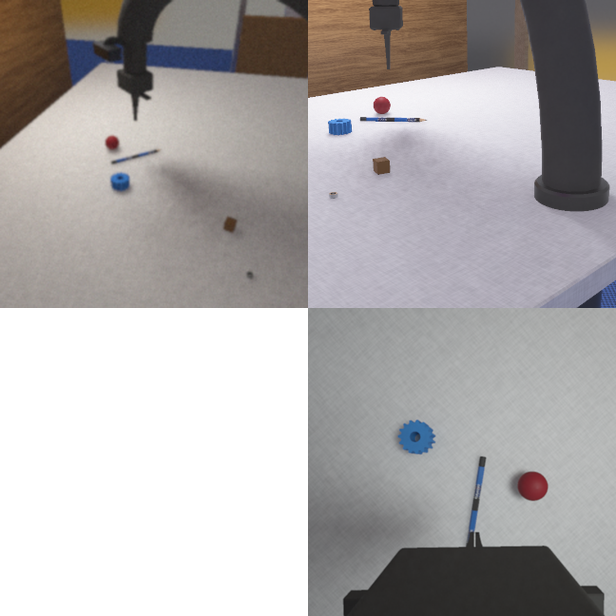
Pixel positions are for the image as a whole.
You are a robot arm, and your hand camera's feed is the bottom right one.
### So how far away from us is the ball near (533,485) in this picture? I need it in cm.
21.5 cm.

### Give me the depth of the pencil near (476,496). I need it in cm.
24.6 cm.

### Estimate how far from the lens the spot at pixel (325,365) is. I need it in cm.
26.4 cm.

